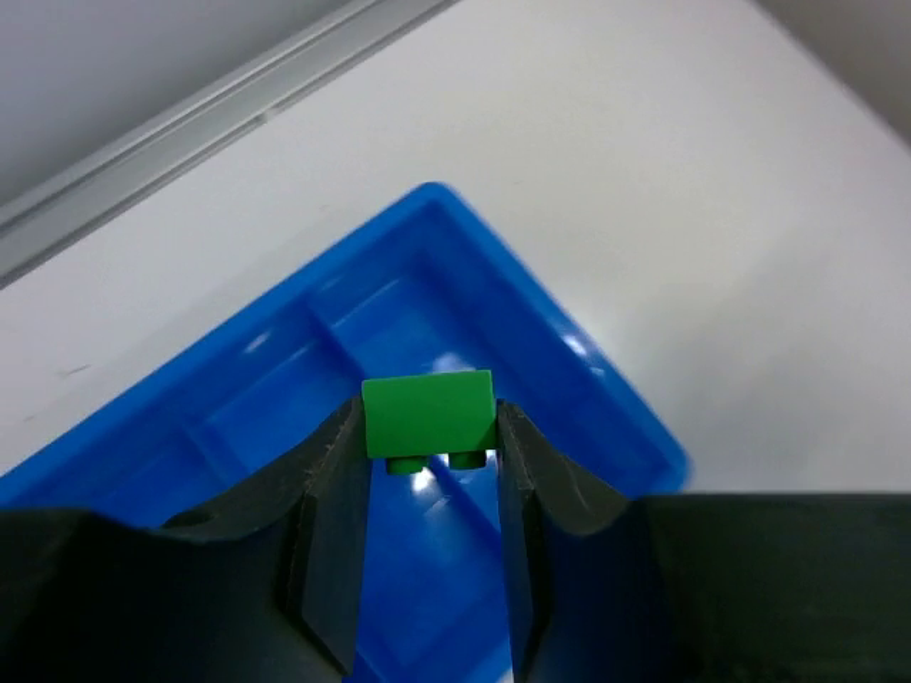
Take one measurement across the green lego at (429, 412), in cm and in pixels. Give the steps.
True span ~ 1.9 cm
Edges: (426, 375), (433, 456)
Span in pixels = sqrt((433 - 426)**2 + (456 - 375)**2) = 81 px
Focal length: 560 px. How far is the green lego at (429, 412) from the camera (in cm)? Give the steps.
Distance from the camera = focal length * true span / span in pixels = 560 * 1.9 / 81 = 13.1 cm
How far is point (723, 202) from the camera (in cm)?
41.3
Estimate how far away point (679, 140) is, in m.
0.422
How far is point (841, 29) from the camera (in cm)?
47.8
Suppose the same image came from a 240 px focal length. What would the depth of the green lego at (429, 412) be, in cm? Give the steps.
Distance from the camera = focal length * true span / span in pixels = 240 * 1.9 / 81 = 5.6 cm
